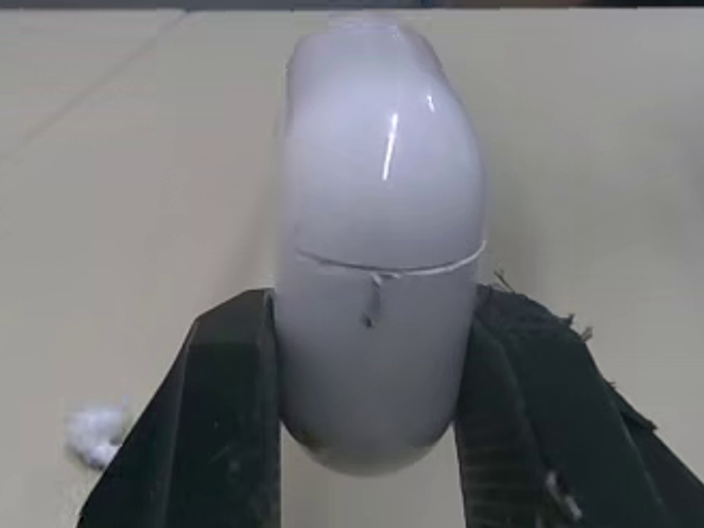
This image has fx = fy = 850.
[request] Let me check the distance from point (245, 383) to the earbud near (380, 220).
[reply] The earbud near (380, 220) lies at a distance from point (245, 383) of about 1.9 cm.
[request] I'm wondering how far point (475, 153) is from point (644, 202).
[reply] The vector from point (644, 202) to point (475, 153) has a length of 26.7 cm.
[request] Does the earbud near (380, 220) lie beyond 3 cm of the camera?
[reply] yep
[request] Tell me the distance from the viewpoint to point (290, 284).
[reply] Along the camera's viewing axis, point (290, 284) is 8.2 cm out.
[request] Quick one: depth of point (194, 428)?
[reply] The camera depth at point (194, 428) is 6.9 cm.
